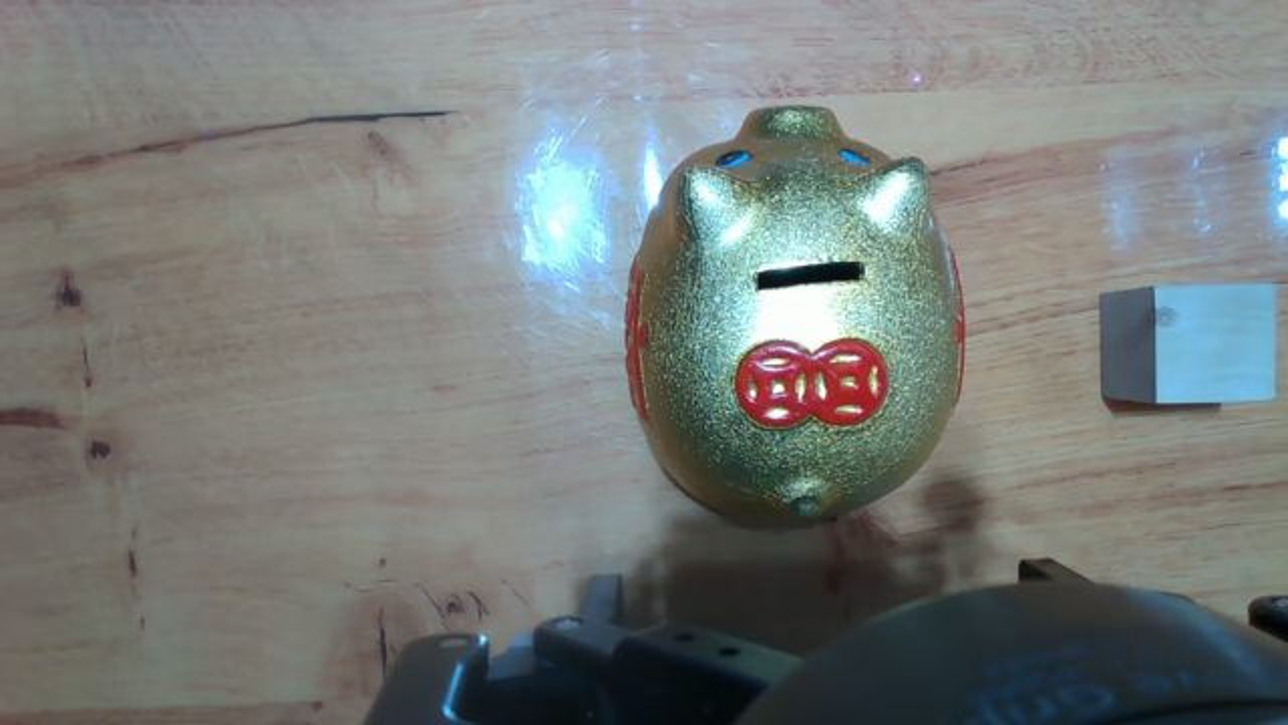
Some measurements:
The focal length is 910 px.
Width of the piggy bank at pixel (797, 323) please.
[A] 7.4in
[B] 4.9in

B

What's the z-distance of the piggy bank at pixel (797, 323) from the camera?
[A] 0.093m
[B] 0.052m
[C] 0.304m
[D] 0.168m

C

